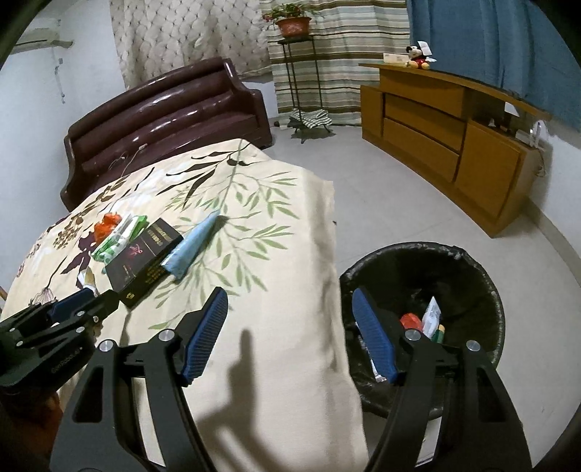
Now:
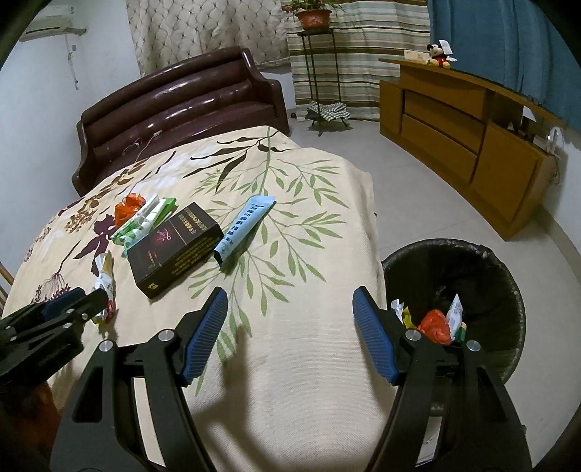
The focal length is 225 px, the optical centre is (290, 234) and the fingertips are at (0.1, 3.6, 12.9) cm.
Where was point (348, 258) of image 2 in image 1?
[291, 268]
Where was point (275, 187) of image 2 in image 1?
[234, 202]
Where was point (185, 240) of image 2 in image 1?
[154, 252]
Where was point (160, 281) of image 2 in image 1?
[136, 291]
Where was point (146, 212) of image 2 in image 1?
[121, 230]
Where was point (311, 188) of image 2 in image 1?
[266, 201]
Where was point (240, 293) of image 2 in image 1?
[194, 303]
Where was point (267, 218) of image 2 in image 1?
[222, 232]
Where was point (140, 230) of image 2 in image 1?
[118, 246]
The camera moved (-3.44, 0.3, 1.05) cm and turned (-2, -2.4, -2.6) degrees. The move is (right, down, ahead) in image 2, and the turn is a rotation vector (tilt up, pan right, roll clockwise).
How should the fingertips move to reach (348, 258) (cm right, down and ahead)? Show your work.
In image 1: (291, 268)
Lens distortion: small
With the camera's turn undone = (291, 268) rotated by (2, 2.4, 2.6) degrees = (299, 260)
Parallax in x = 299 - 348 = -49 px
Pixels from centre = 299 - 290 = 9 px
Depth = (focal length × move right - pixels from centre × move ahead) / parallax = (225 × (-3.44) - 9 × 1.05) / (-49) = (-774 - 9.45) / (-49) = -783.45 / (-49) = 16.0 cm
Right of the camera = (x - centre x) × depth / focal length = (348 - 290) × 16.0 / 225 = 4.1 cm
Down from the camera = (y - centre y) × depth / focal length = (258 - 234) × 16.0 / 225 = 1.7 cm
From the fingertips = (right, down, depth) - fingertips = (4.1, 1.7, 16.0) - (0.1, 3.6, 12.9) = (4.0, -1.9, 3.1) cm
Is that point where the fingertips would close? no
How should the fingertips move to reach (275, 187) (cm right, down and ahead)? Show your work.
In image 1: (234, 202)
Lens distortion: small
With the camera's turn undone = (234, 202) rotated by (2, 2.4, 2.6) degrees = (245, 192)
Parallax in x = 245 - 275 = -30 px
Pixels from centre = 245 - 290 = -45 px
Depth = (focal length × move right - pixels from centre × move ahead) / parallax = (225 × (-3.44) - (-45) × 1.05) / (-30) = (-774 - (-47.25)) / (-30) = -726.75 / (-30) = 24.2 cm
Right of the camera = (x - centre x) × depth / focal length = (275 - 290) × 24.2 / 225 = -1.6 cm
Down from the camera = (y - centre y) × depth / focal length = (187 - 234) × 24.2 / 225 = -5.1 cm
From the fingertips = (right, down, depth) - fingertips = (-1.6, -5.1, 24.2) - (0.1, 3.6, 12.9) = (-1.7, -8.7, 11.3) cm
Is that point where the fingertips would close? no
